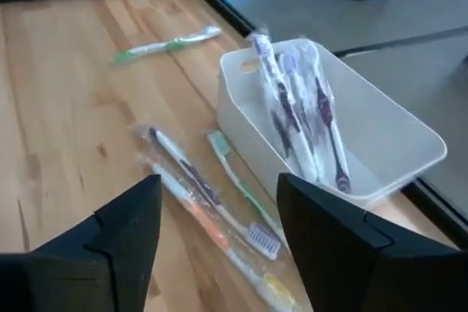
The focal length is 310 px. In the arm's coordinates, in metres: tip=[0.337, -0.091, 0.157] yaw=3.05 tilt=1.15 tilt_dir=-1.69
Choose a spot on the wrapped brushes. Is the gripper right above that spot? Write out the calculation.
Wrapped brushes: at (208, 202)
Going straight down, the gripper lands: below the image
Gap right in the image ≈ 0.010 m
Gap up in the image ≈ 0.103 m
Image right, in the arm's axes = (cos(yaw), sin(yaw)) = (cos(3.05), sin(3.05)) = (-0.996, 0.091)
Image up, in the arm's axes = (-sin(yaw), cos(yaw)) = (-0.091, -0.996)
Move = gap right × image right + gap up × image up = 0.010 × (-0.996, 0.091) + 0.103 × (-0.091, -0.996) = (-0.019, -0.102) m
Goal = tip + move = (0.337, -0.091) + (-0.019, -0.102) = (0.318, -0.193) m
Length of the move = √((-0.019)² + (-0.102)²) = 0.104 m
Lined up (within 0.02 m)? 0.104 ≥ 0.02, so no
